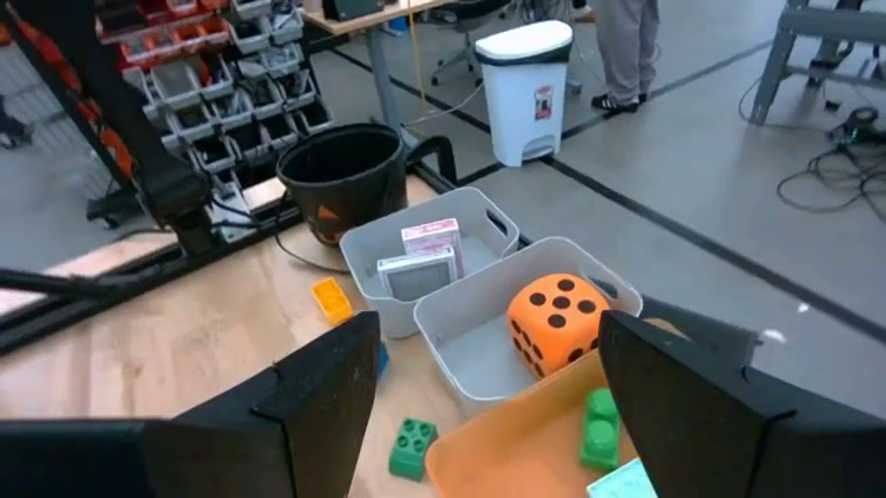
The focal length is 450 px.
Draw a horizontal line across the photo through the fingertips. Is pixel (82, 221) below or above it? above
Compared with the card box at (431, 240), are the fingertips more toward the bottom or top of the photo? bottom
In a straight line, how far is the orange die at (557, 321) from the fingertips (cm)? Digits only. 32.4
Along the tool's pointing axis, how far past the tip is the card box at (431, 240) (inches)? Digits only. 15.7
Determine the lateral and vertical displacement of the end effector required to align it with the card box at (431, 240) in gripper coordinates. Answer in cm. 2.8 to the left, 11.5 down
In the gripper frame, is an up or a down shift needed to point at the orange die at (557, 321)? down
